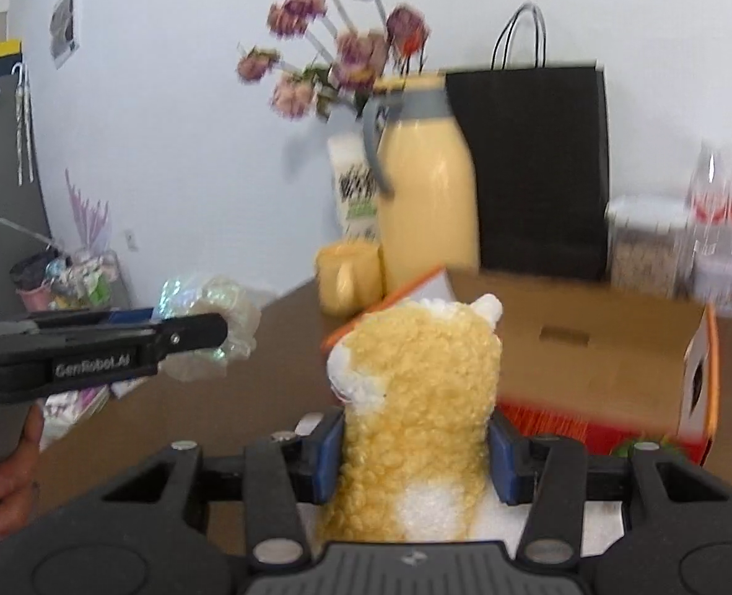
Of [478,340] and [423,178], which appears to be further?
[423,178]

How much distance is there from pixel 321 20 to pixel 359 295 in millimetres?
611

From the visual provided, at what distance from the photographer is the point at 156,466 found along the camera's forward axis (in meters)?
0.081

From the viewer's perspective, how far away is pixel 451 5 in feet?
2.230

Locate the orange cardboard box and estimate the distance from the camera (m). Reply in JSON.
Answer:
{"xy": [595, 356], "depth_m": 0.454}

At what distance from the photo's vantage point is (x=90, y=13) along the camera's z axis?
137.6 centimetres

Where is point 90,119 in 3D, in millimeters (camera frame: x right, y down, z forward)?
(-1172, -736, 1574)

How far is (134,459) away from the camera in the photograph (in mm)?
404

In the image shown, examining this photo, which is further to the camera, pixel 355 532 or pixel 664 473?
pixel 355 532

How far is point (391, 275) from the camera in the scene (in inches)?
25.54

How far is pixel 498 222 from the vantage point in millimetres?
681

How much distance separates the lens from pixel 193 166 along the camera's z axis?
124.9 cm

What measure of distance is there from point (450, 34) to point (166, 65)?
924 mm

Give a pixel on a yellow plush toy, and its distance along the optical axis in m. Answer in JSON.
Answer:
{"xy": [422, 406], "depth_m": 0.120}

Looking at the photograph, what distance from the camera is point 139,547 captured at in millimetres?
53

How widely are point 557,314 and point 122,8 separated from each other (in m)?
1.697

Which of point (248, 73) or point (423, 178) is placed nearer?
point (423, 178)

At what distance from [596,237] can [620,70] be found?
27.7cm

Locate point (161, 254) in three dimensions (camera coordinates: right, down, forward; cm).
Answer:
(-73.2, -15.5, 152.5)
